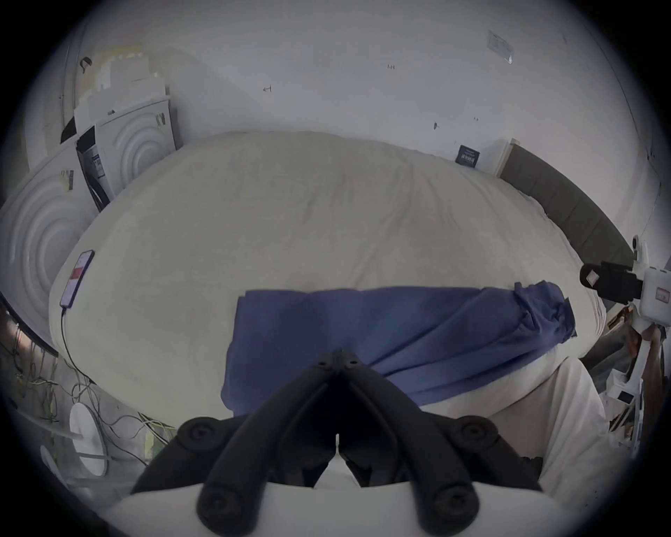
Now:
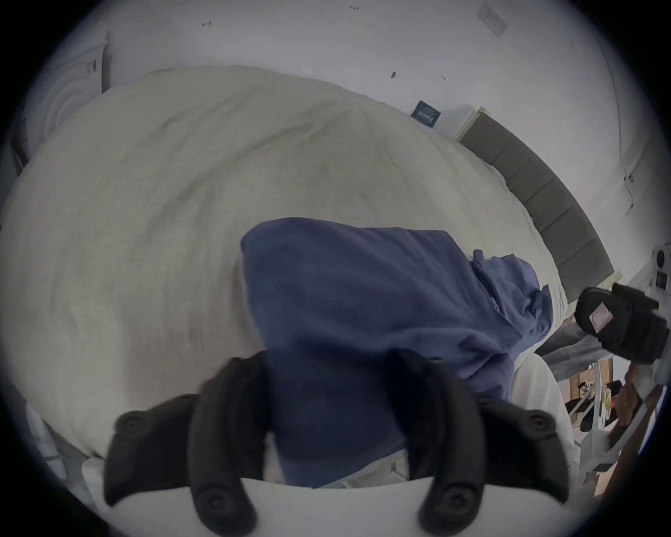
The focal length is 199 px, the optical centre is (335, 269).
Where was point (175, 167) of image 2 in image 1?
[347, 247]
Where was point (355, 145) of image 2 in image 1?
[436, 220]
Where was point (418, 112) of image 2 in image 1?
[461, 155]
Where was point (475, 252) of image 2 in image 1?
[515, 284]
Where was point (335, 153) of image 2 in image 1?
[428, 231]
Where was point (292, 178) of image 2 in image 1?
[415, 255]
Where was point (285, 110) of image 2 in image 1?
[384, 193]
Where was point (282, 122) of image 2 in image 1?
[389, 207]
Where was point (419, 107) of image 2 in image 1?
[461, 151]
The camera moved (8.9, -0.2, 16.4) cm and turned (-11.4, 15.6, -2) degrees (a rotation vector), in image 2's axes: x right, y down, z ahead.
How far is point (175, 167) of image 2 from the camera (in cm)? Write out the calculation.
In image 1: (347, 247)
Lens distortion: too large to triangulate
Estimated depth ≈ 13.2 cm
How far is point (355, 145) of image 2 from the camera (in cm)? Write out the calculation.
In image 1: (436, 220)
Lens distortion: too large to triangulate
Estimated depth ≈ 26.3 cm
